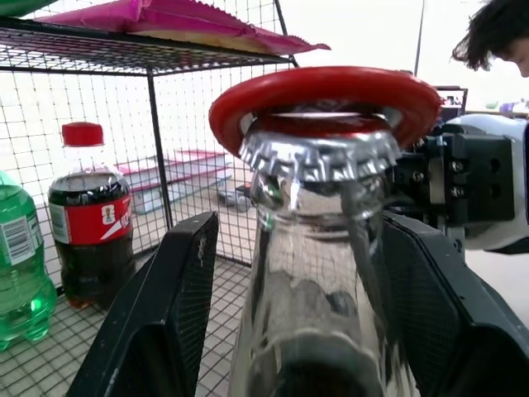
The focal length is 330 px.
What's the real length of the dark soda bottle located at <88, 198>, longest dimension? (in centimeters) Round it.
16 cm
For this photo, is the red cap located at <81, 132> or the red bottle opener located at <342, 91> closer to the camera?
the red bottle opener
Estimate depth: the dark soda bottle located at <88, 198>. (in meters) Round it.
0.26 m
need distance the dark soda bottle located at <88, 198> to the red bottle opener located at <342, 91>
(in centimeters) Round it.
26 cm
